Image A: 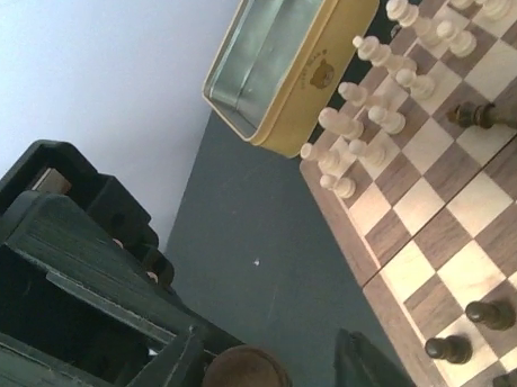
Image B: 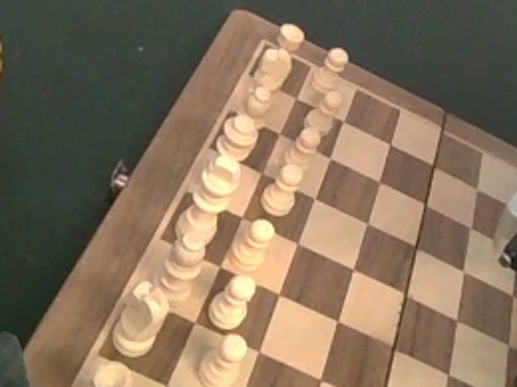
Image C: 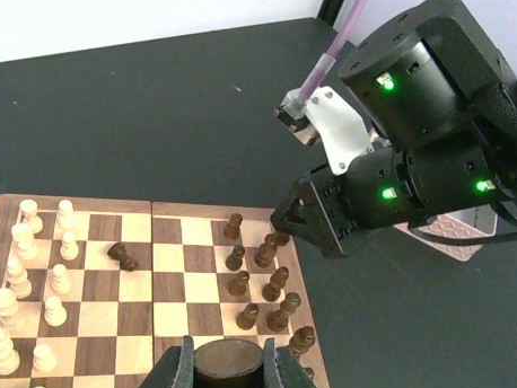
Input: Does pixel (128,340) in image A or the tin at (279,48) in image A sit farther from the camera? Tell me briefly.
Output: It's the tin at (279,48) in image A.
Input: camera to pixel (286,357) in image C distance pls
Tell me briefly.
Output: I'd estimate 8.4 cm.
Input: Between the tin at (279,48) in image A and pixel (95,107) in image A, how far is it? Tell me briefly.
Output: The distance is about 29.9 cm.
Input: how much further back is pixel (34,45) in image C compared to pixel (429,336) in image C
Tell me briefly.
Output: Something like 15.4 cm.
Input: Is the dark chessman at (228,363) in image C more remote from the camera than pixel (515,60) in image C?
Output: no
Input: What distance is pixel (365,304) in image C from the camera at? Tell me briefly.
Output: Looks like 45.5 cm.
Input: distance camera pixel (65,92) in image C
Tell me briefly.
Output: 54.6 cm, roughly.
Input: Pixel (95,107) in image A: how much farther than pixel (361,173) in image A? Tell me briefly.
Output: It's 32.0 cm deeper.
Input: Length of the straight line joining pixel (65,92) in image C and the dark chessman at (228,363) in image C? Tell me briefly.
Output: Around 54.3 cm.
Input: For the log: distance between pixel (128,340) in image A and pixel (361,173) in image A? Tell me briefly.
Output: Around 26.2 cm.
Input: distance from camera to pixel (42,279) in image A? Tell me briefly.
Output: 11.4 cm, roughly.
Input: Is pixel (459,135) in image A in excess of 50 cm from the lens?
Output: no
